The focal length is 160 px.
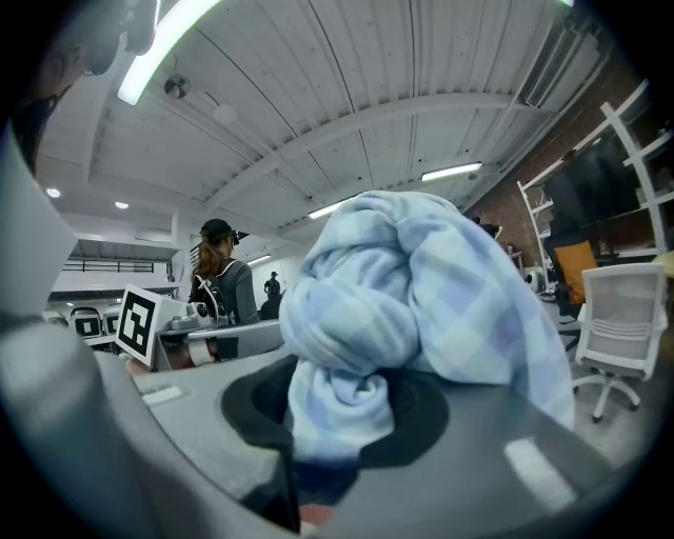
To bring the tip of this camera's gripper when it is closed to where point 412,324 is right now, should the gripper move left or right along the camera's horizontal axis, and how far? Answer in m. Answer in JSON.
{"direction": "right", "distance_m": 0.042}

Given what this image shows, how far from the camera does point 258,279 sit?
5.070 m

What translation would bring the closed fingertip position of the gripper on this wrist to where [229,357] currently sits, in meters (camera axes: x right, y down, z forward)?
(-0.089, 0.022, 0.008)

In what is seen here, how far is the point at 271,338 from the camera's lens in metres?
0.139

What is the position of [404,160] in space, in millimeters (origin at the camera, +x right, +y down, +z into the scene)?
(1236, -2058, 2451)

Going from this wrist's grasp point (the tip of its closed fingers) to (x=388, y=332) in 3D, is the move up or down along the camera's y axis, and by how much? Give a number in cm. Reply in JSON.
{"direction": "up", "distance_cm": 2.7}

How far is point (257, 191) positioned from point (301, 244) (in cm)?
237.7

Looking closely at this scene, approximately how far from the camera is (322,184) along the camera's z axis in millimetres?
2820

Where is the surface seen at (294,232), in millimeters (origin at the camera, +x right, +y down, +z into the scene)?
(-1179, -1085, 4161)

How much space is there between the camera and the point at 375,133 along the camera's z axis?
1.789m

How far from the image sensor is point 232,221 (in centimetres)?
281.8

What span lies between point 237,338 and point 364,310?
0.394 feet

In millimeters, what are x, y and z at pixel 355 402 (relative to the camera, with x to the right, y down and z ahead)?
(8, 60, 61)

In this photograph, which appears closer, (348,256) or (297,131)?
(348,256)

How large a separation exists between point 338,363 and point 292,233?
14.694ft

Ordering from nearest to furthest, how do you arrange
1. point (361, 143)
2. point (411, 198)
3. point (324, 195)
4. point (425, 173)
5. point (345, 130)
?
point (411, 198) → point (345, 130) → point (361, 143) → point (425, 173) → point (324, 195)

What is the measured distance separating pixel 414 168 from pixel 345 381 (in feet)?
12.335

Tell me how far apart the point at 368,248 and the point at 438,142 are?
133.04 inches

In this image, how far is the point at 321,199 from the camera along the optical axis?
332.6 cm

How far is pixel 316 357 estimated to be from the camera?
0.068 metres

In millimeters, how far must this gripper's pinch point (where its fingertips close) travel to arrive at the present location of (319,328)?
47

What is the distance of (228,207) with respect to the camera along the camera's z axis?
8.613 feet

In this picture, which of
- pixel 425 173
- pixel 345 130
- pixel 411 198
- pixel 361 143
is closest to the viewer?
pixel 411 198

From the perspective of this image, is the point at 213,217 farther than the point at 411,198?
Yes

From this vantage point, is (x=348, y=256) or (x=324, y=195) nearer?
(x=348, y=256)

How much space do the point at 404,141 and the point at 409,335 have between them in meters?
3.016

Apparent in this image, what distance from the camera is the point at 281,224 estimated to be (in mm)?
4023
